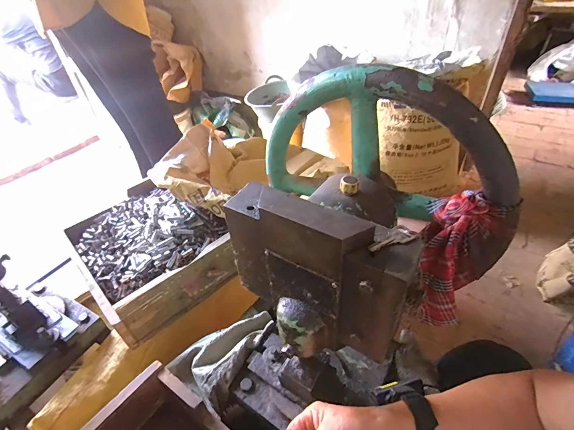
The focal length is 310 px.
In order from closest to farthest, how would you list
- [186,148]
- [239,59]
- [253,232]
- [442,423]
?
[253,232]
[442,423]
[186,148]
[239,59]

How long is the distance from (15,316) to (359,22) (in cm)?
171.9

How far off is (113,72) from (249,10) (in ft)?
3.360

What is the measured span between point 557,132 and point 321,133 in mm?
1575

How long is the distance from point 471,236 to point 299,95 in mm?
275

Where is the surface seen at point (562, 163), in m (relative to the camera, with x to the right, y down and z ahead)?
(1.562, -0.294, 1.761)

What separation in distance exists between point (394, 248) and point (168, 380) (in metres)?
0.413

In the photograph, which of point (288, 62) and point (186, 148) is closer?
point (186, 148)

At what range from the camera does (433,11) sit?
1.361 metres

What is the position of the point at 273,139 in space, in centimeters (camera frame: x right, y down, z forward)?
(-2.0, -11.6, 47.3)

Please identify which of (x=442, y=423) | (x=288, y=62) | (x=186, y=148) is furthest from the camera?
(x=288, y=62)

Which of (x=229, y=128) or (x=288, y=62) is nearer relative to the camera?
(x=288, y=62)

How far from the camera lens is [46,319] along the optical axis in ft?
2.064

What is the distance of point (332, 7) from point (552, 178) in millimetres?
1455

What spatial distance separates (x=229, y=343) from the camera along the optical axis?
569mm

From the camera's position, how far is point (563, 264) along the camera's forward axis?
974mm

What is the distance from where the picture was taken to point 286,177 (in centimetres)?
51.1

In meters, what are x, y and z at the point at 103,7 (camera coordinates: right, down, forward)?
(-0.536, -0.607, 0.908)

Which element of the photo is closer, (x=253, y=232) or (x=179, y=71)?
(x=253, y=232)

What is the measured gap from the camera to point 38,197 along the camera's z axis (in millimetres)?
1996

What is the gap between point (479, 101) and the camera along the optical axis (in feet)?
4.574

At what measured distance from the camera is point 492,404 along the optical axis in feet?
1.219

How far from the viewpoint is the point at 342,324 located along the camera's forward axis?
33.7cm
